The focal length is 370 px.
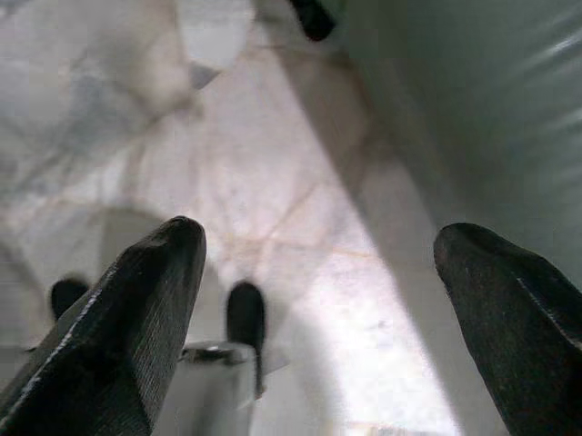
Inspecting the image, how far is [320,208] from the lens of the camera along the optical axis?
2.220 ft

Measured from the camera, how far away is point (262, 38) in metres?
0.696

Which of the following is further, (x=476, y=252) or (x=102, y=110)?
(x=102, y=110)

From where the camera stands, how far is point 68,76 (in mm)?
672

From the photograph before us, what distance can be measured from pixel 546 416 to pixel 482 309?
22 mm

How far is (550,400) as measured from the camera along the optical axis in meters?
0.062

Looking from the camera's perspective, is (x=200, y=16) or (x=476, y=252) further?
(x=200, y=16)

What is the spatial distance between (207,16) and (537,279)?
758 mm

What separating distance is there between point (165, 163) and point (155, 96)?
0.127 meters

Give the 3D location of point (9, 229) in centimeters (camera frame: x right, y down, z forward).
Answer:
(-50.1, 2.8, 65.1)

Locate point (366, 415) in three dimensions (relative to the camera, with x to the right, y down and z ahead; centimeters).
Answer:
(13.0, 35.8, 65.4)

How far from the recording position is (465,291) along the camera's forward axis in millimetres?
88

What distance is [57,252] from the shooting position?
65.3 centimetres

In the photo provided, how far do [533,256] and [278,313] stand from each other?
61.3 cm

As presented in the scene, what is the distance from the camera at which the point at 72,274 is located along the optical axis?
0.652 meters

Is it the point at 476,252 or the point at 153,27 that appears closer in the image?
the point at 476,252

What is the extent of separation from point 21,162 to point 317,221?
54.1cm

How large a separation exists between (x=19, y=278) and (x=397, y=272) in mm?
670

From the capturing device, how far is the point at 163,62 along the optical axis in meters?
0.683

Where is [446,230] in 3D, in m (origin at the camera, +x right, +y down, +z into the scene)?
(0.041, 0.005, 0.099)

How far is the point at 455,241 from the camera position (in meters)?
0.094
